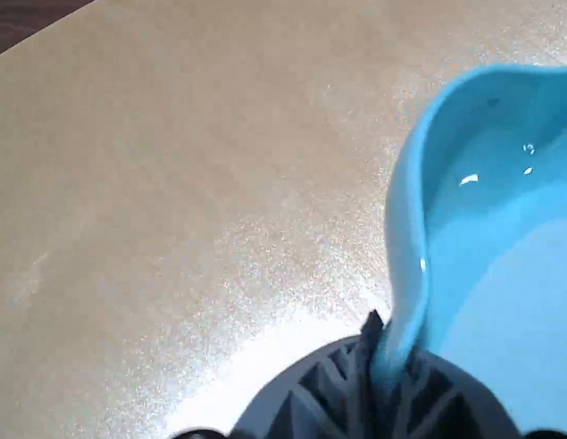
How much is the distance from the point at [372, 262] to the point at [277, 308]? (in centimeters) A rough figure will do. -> 5
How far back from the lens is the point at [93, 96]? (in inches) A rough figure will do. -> 11
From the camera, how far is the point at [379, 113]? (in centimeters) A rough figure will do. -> 25
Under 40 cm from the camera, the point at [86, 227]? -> Yep
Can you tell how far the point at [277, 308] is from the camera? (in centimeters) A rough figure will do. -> 22
